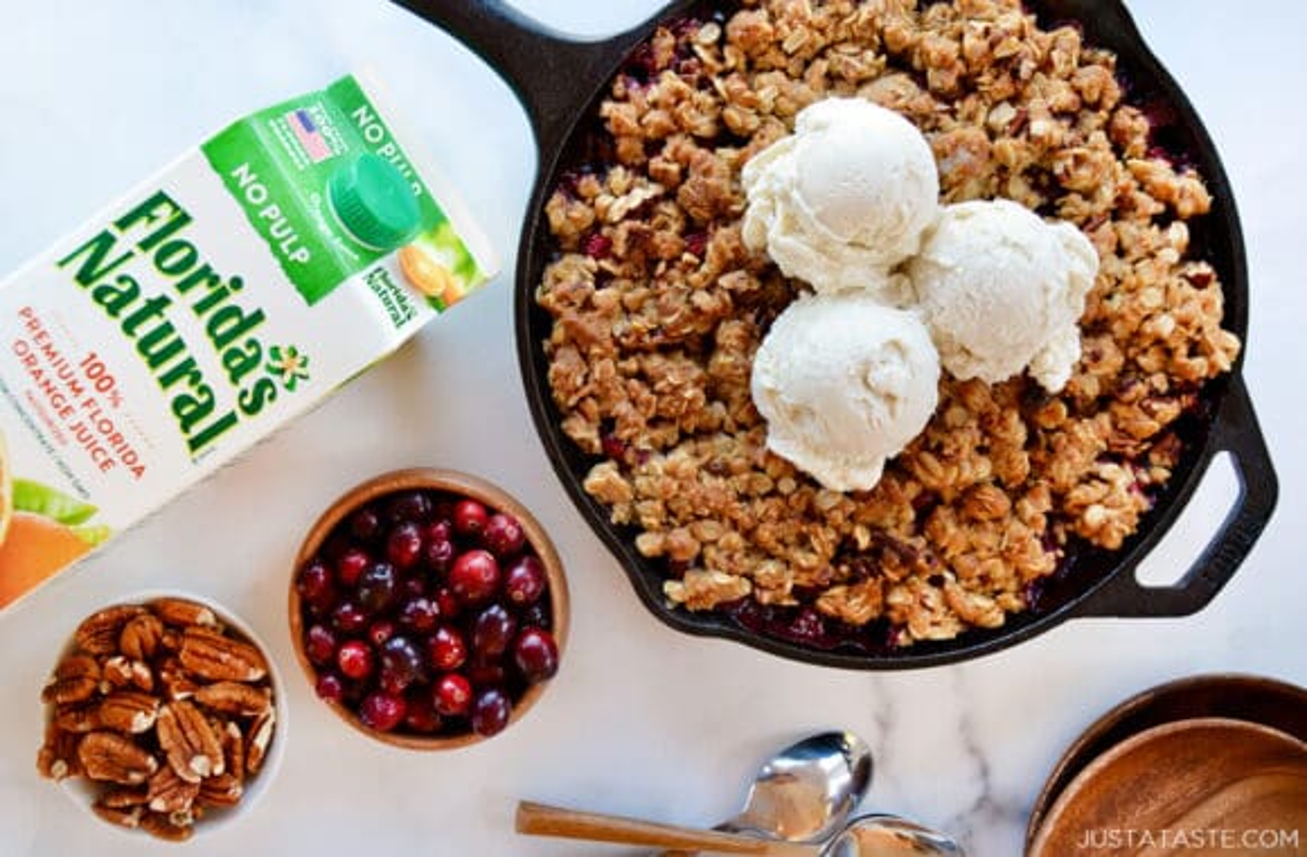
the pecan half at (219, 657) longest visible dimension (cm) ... 3.5
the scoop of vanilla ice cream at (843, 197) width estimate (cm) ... 6.9
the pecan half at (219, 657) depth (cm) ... 81.9
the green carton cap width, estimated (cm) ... 3.5
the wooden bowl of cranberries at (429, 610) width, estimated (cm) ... 11.2
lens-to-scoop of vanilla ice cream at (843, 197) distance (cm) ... 72.7
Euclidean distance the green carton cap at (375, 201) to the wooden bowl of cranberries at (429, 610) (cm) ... 16.8
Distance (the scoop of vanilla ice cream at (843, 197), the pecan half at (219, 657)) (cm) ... 30.7
